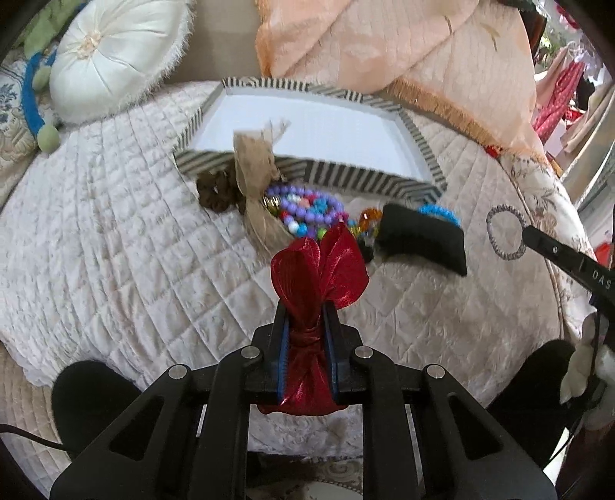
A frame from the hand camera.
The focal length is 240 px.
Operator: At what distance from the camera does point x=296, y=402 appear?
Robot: Depth: 0.103 meters.
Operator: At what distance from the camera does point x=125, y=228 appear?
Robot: Depth: 0.191 meters.
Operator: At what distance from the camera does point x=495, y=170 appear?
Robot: Depth: 0.412 meters.
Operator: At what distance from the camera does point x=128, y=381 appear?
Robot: Depth: 0.130 meters.
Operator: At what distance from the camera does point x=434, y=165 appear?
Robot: Depth: 0.278 meters.
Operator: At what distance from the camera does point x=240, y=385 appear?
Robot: Depth: 0.060 meters.
